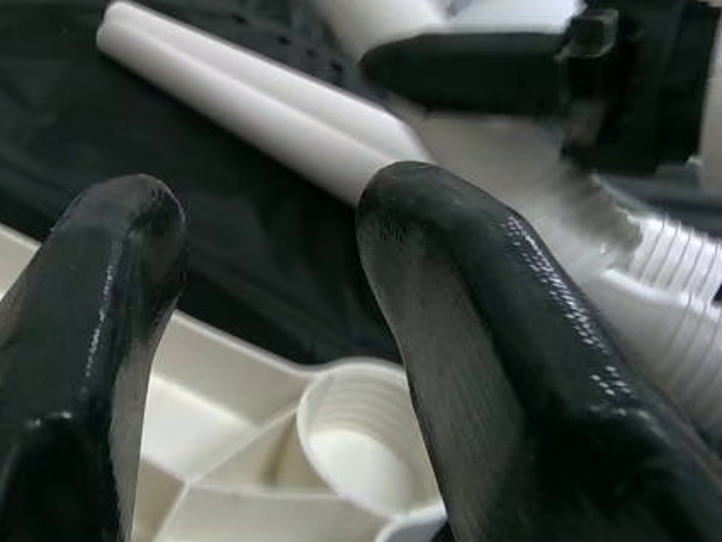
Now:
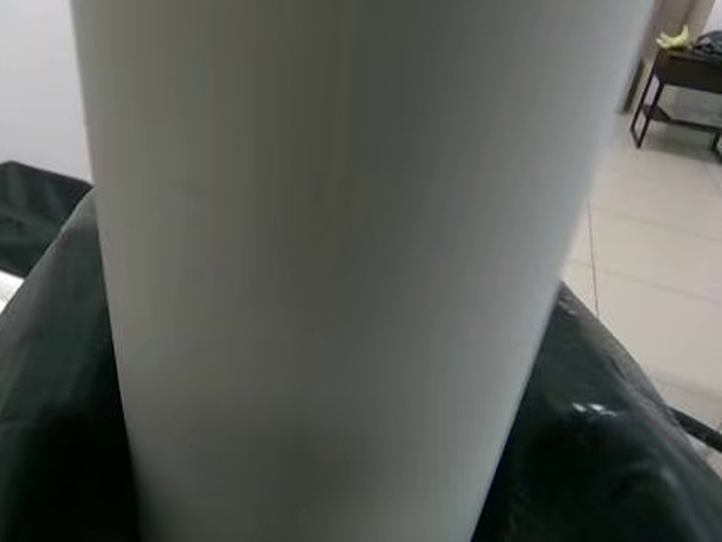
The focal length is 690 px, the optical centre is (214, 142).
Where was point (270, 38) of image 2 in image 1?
out of view
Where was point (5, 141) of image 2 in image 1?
out of view
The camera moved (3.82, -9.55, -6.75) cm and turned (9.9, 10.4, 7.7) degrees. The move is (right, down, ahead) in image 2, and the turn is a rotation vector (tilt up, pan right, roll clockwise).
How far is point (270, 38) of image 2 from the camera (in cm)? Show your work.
Same point in image 1: out of view, so can't triangulate
Estimated depth ≈ 5.2 cm
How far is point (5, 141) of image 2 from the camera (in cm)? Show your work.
Same point in image 1: out of view, so can't triangulate
Estimated depth ≈ 76.1 cm
